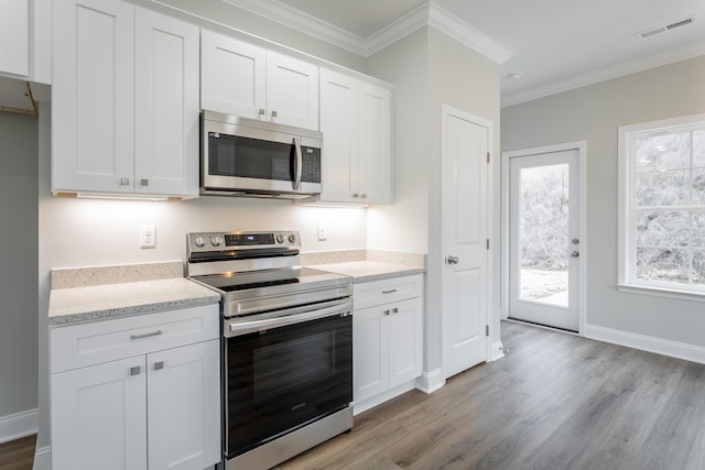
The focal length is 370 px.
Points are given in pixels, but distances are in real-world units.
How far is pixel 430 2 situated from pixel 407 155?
108cm

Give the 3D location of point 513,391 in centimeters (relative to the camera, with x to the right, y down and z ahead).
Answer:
(122, 118, 277)

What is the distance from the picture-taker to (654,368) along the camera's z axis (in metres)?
3.18

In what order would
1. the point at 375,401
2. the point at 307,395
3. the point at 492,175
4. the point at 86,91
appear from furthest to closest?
the point at 492,175
the point at 375,401
the point at 307,395
the point at 86,91

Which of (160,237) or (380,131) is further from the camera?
(380,131)

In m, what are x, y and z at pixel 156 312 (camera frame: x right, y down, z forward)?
(-0.85, 0.34, 1.60)

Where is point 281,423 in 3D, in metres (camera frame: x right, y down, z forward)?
(-0.37, 0.99, 1.93)

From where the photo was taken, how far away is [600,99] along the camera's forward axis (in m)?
3.86

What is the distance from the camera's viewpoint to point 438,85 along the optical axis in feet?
9.31

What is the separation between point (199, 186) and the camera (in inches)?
81.5

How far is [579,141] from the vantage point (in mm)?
3996

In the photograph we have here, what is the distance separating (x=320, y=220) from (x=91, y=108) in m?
1.63

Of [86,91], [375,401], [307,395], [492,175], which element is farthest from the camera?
[492,175]

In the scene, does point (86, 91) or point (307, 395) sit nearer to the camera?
point (86, 91)

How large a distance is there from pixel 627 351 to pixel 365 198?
9.96 ft

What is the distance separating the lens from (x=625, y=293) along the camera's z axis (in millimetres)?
3740

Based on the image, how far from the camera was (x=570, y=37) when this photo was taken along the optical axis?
3154mm

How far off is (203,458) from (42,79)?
73.3 inches

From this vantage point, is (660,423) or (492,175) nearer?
(660,423)

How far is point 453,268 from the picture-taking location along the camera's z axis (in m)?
2.99

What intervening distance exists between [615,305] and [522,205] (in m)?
1.45

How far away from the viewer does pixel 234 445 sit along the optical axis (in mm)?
1771

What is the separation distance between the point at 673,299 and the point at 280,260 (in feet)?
12.0
